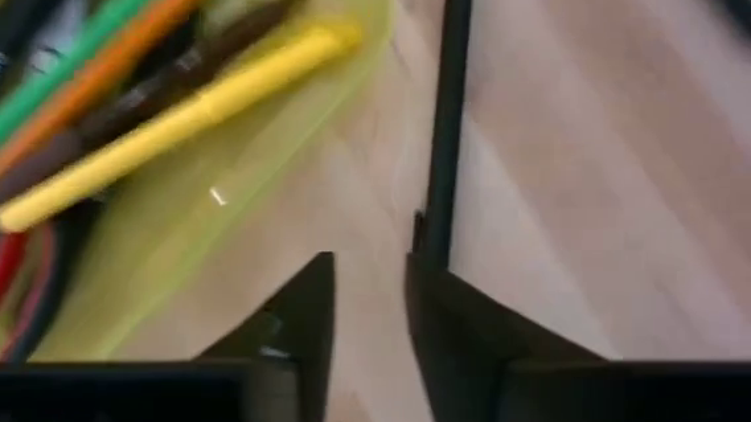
[request] How far are the fingers' ends from the green marker at [62, 76] in cm?
[reply] Roughly 13.1 cm
